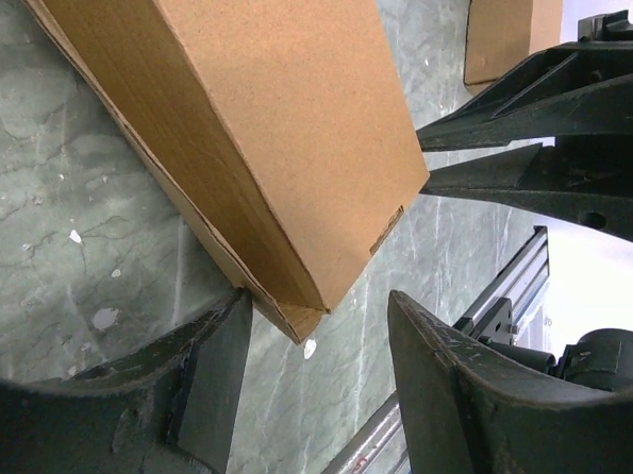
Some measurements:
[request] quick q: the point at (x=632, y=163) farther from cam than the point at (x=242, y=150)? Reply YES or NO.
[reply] YES
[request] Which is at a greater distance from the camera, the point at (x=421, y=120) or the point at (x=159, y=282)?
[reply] point at (x=421, y=120)
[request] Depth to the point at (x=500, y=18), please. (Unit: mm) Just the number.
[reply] 332
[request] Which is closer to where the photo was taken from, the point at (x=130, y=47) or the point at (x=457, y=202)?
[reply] point at (x=130, y=47)
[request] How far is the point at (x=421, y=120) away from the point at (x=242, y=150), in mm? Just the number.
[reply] 213
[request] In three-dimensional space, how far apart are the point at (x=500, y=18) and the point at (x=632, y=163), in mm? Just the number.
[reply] 225
